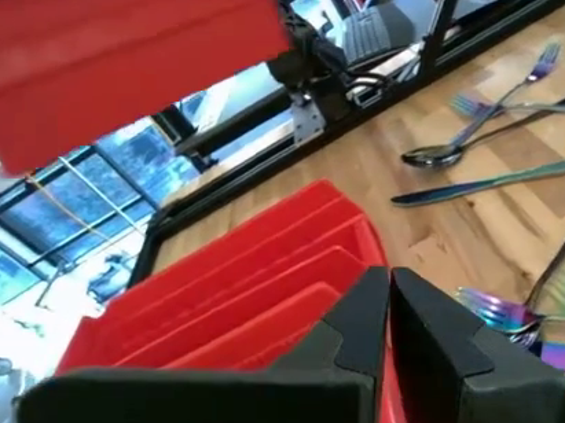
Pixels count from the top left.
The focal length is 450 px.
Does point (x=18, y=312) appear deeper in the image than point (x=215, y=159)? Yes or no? Yes.
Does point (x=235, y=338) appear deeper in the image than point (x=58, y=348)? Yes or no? No.
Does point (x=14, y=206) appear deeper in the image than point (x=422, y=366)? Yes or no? Yes.
